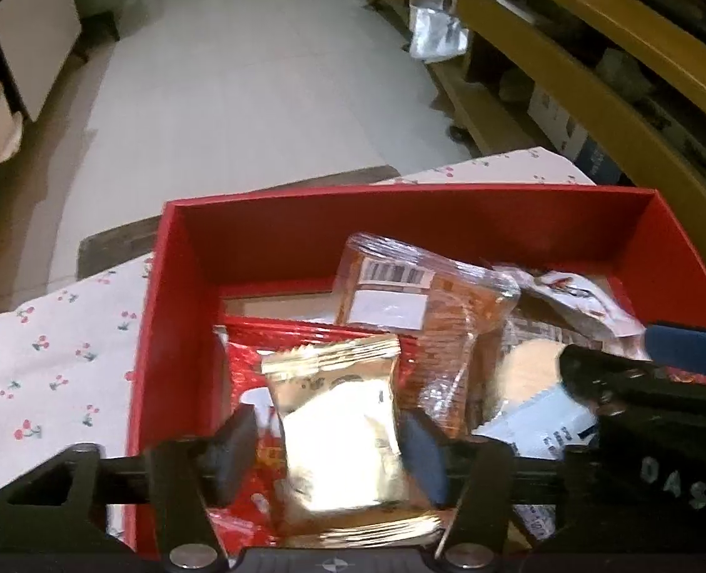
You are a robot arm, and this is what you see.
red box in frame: yes
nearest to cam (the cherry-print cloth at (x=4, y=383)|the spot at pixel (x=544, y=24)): cherry-print cloth at (x=4, y=383)
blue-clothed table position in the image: not in the image
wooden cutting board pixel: no wooden cutting board in view
